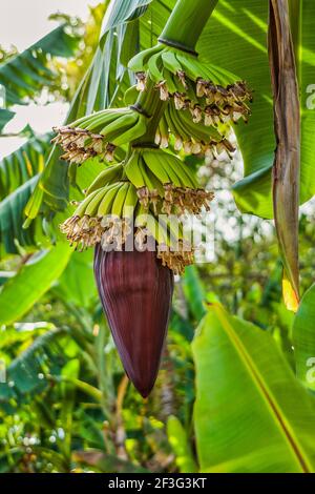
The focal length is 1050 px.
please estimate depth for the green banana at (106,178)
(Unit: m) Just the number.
1.85
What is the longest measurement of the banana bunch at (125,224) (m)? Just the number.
0.20
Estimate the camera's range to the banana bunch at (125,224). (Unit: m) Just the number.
1.72
